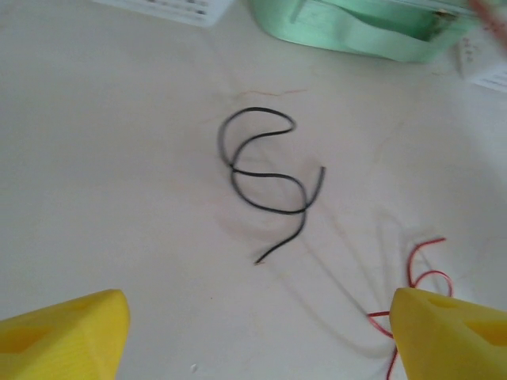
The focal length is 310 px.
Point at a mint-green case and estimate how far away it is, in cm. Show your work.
Pixel: (404, 31)
Endpoints: (264, 30), (467, 30)
Span in the image = 467 - 264 = 203 px
True span: about 21.7 cm
Depth = focal length * true span / span in the image = 310 * 21.7 / 203 = 33.1 cm
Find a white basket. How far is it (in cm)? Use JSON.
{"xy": [194, 12], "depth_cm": 27.8}
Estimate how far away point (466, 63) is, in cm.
39.6
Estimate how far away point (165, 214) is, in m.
0.262
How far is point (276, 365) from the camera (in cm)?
25.8
